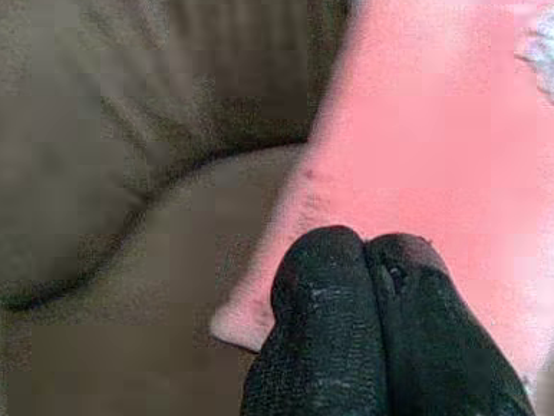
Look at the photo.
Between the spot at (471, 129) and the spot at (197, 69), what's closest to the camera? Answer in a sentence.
The spot at (471, 129) is in front.
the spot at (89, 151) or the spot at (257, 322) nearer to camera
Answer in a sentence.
The spot at (257, 322) is closest.
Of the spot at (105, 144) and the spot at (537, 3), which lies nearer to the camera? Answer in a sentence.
That would be the spot at (537, 3).
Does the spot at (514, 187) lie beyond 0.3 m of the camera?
Yes
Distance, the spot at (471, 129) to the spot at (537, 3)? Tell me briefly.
Straight line: 0.113 m.
